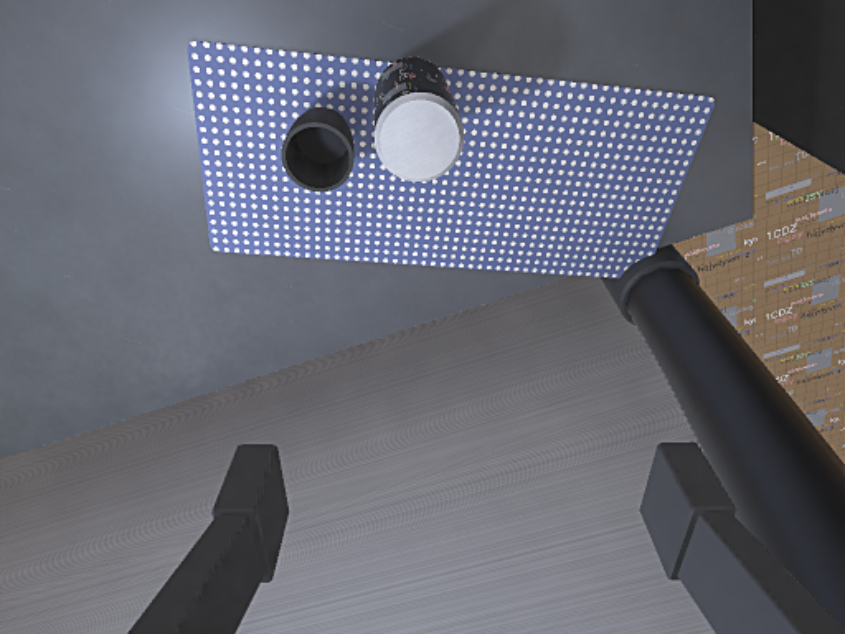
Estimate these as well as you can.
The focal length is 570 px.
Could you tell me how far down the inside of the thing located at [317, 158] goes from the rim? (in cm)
5.1 centimetres.
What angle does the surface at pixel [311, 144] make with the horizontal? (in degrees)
1 degree.
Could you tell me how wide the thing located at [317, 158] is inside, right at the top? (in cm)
5.3 centimetres.
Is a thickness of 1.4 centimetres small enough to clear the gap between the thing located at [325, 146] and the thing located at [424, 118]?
Yes.
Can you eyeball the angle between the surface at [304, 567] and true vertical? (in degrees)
0 degrees.
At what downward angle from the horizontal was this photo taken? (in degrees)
54 degrees.
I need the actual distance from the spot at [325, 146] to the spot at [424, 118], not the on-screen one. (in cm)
15.3 centimetres.
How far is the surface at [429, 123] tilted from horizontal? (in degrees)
0 degrees.
